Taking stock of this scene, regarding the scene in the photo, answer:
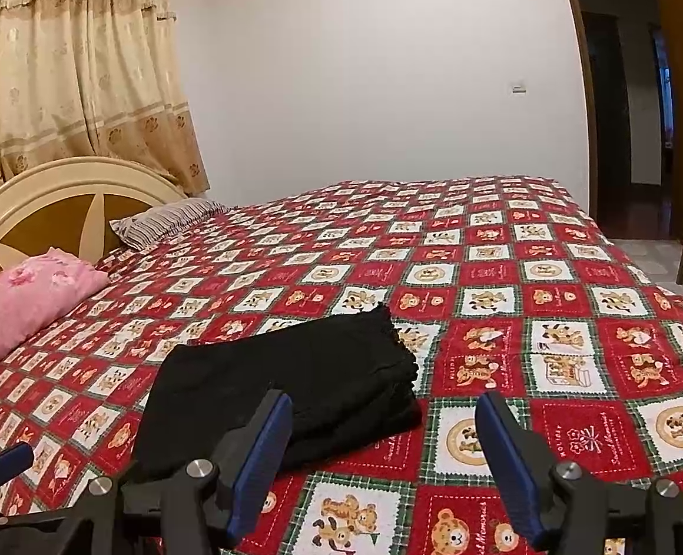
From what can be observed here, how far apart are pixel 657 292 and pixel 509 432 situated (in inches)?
19.88

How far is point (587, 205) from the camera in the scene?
1.91 meters

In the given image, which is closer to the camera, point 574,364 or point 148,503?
point 148,503

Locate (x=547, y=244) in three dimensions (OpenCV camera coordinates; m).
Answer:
(0.391, -0.069, 0.610)

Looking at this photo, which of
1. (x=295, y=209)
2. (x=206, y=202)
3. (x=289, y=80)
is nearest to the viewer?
(x=295, y=209)

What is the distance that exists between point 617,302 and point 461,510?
369mm

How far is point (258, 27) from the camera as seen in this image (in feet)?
6.42

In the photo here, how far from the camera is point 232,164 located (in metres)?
2.31

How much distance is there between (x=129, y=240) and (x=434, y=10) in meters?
2.09

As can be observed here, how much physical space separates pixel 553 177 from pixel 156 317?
220.8cm

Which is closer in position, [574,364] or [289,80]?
[574,364]

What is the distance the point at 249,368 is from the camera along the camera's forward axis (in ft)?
1.31

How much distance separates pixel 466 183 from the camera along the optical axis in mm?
1256

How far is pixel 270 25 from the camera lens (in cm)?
193.7

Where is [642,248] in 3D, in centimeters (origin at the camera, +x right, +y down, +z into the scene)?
(194.9, -23.3, 176.6)

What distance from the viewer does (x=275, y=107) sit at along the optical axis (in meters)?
2.15

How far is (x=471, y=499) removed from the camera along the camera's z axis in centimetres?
21.7

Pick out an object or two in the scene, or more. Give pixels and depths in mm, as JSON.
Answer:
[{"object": "bedspread", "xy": [554, 369], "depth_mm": 318}, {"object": "pants", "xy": [328, 368], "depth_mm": 362}]
